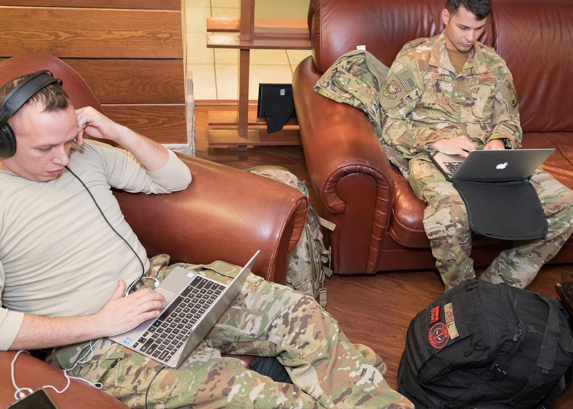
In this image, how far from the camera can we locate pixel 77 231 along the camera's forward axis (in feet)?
5.01

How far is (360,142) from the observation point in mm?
2158

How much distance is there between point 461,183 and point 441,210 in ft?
0.59

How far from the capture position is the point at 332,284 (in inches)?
94.0

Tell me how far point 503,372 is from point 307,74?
1.62 metres

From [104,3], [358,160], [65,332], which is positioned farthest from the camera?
[104,3]

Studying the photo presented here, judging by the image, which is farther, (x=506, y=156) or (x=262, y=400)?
(x=506, y=156)

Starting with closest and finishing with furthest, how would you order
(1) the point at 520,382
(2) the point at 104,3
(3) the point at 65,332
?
1. (3) the point at 65,332
2. (1) the point at 520,382
3. (2) the point at 104,3

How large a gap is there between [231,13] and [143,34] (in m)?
2.28

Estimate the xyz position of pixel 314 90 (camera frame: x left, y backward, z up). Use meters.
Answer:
(-0.13, -2.52, 0.53)

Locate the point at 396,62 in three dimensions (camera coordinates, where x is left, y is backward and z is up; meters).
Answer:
(-0.48, -2.43, 0.63)

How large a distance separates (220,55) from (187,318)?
3.02 meters

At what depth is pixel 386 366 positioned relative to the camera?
2.04 m

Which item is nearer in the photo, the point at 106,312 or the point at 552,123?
the point at 106,312

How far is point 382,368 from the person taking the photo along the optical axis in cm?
194

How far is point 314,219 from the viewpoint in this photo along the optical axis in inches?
87.9

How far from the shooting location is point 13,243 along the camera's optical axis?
1.39m

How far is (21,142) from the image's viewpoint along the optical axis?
52.3 inches

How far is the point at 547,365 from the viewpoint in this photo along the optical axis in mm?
1698

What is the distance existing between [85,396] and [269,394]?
1.53ft

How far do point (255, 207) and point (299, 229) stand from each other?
254mm

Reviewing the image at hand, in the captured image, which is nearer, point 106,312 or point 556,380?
point 106,312

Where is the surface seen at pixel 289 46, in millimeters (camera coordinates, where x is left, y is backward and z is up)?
(-15, -2766, 798)
